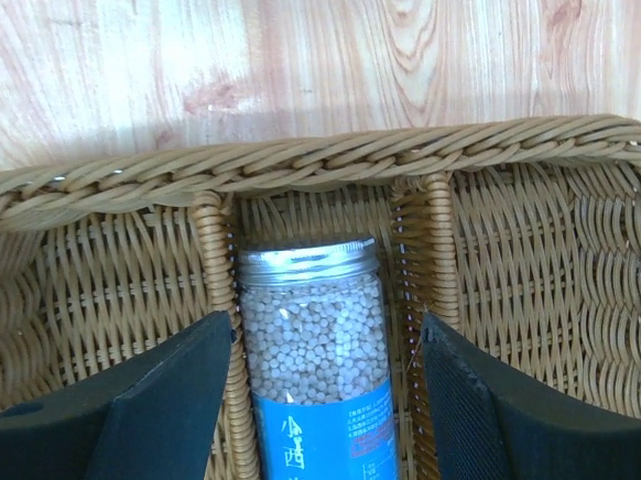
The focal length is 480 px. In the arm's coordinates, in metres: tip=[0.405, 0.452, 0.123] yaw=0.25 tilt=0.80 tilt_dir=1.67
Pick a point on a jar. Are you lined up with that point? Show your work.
Jar: at (311, 285)
Spot straight below the gripper: (313, 308)
Error right in the picture ≈ -0.001 m
Error up in the picture ≈ 0.008 m
Picture right, in the arm's axes = (cos(yaw), sin(yaw)) = (cos(0.25), sin(0.25)) = (0.969, 0.247)
Picture up, in the arm's axes = (-sin(yaw), cos(yaw)) = (-0.247, 0.969)
Move = error right * picture right + error up * picture up = -0.001 * (0.969, 0.247) + 0.008 * (-0.247, 0.969) = (-0.003, 0.008) m
Goal = tip + move = (0.405, 0.452) + (-0.003, 0.008) = (0.402, 0.460) m
Length of the move = sqrt((-0.003)^2 + 0.008^2) = 0.009 m
Lined up (within 0.02 m)? 0.009 < 0.02, so yes
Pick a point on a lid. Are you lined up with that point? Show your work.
Lid: at (288, 263)
Spot straight below the gripper: (313, 308)
Error right in the picture ≈ -0.009 m
Error up in the picture ≈ 0.017 m
Picture right, in the arm's axes = (cos(yaw), sin(yaw)) = (cos(0.25), sin(0.25)) = (0.969, 0.247)
Picture up, in the arm's axes = (-sin(yaw), cos(yaw)) = (-0.247, 0.969)
Move = error right * picture right + error up * picture up = -0.009 * (0.969, 0.247) + 0.017 * (-0.247, 0.969) = (-0.013, 0.014) m
Goal = tip + move = (0.405, 0.452) + (-0.013, 0.014) = (0.392, 0.466) m
Length of the move = sqrt((-0.013)^2 + 0.014^2) = 0.019 m
Lined up (within 0.02 m)? 0.019 < 0.02, so yes
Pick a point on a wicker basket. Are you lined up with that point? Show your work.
Wicker basket: at (524, 217)
Spot straight below the gripper: (313, 308)
Error right in the picture ≈ 0.113 m
Error up in the picture ≈ 0.035 m
Picture right, in the arm's axes = (cos(yaw), sin(yaw)) = (cos(0.25), sin(0.25)) = (0.969, 0.247)
Picture up, in the arm's axes = (-sin(yaw), cos(yaw)) = (-0.247, 0.969)
Move = error right * picture right + error up * picture up = 0.113 * (0.969, 0.247) + 0.035 * (-0.247, 0.969) = (0.101, 0.062) m
Goal = tip + move = (0.405, 0.452) + (0.101, 0.062) = (0.506, 0.514) m
Length of the move = sqrt(0.101^2 + 0.062^2) = 0.119 m
Lined up (within 0.02 m)? 0.119 >= 0.02, so no
